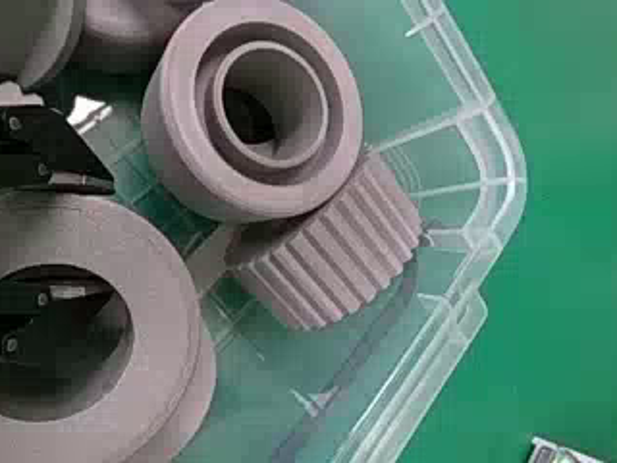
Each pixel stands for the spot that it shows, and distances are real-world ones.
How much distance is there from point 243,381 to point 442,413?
0.228 metres

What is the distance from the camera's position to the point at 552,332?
1.514 feet

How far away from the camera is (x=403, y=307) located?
0.638 feet

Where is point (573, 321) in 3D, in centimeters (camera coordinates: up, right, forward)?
(-10.1, 29.7, 48.3)

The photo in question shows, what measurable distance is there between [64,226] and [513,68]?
1.574ft

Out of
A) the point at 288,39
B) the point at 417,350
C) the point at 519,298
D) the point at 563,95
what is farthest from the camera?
the point at 563,95

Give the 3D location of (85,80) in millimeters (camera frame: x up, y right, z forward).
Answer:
(89, -131, 235)

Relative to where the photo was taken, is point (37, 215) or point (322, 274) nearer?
point (37, 215)

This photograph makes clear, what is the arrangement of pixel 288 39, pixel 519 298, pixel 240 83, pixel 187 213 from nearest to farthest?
pixel 288 39, pixel 240 83, pixel 187 213, pixel 519 298

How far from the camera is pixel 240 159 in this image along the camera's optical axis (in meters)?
0.176

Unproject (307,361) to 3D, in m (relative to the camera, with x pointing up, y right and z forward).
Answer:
(-0.065, -0.001, 0.206)

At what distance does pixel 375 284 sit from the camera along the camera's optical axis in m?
0.207

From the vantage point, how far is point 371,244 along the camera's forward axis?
0.204 m

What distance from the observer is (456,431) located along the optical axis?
380 mm

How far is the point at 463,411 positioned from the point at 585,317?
0.216m

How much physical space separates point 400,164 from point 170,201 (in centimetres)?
14.3

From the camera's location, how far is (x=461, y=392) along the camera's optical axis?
388 mm

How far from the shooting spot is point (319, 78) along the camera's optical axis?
20.4 centimetres

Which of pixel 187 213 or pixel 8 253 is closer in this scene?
pixel 8 253

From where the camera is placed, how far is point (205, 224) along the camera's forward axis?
0.267m

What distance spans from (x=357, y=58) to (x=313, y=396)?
17.3 cm

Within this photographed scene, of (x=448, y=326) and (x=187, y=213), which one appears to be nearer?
(x=448, y=326)

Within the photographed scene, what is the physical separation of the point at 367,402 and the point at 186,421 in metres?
0.095
